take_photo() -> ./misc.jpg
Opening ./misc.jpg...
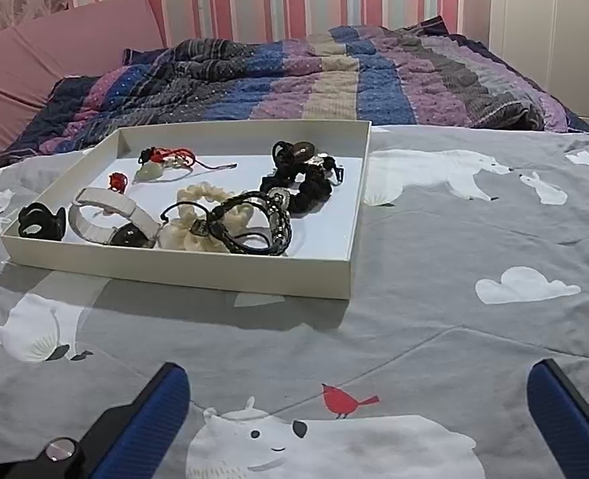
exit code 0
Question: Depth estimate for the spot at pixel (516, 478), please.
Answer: 156 mm

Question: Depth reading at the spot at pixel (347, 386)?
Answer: 218 mm

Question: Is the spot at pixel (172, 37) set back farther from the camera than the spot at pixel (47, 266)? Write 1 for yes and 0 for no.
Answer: 1

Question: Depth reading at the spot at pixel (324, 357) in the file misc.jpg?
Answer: 236 mm

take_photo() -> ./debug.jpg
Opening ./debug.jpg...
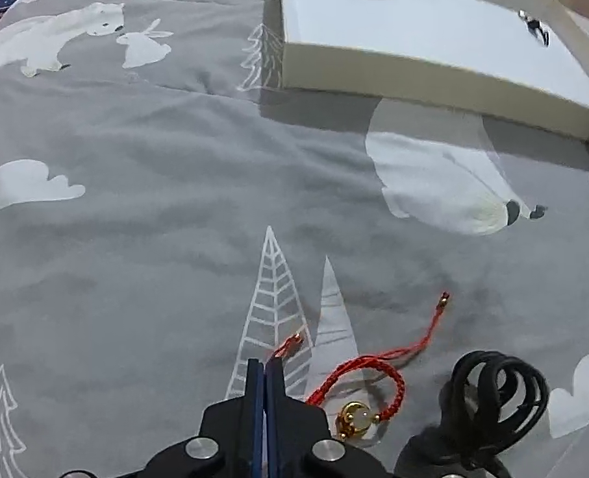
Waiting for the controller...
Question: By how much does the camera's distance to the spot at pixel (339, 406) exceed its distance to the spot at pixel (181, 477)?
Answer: 83 mm

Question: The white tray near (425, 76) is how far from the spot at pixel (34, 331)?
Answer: 248 mm

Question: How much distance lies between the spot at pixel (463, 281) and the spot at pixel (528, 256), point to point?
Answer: 49 mm

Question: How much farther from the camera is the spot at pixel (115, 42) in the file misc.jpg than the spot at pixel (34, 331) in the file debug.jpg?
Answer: 2058 mm

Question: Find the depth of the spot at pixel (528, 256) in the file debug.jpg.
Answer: 192 mm

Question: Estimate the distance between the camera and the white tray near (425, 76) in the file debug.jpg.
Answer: 219 mm

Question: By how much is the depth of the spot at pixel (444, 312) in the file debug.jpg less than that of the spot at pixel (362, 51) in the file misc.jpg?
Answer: 1675 mm

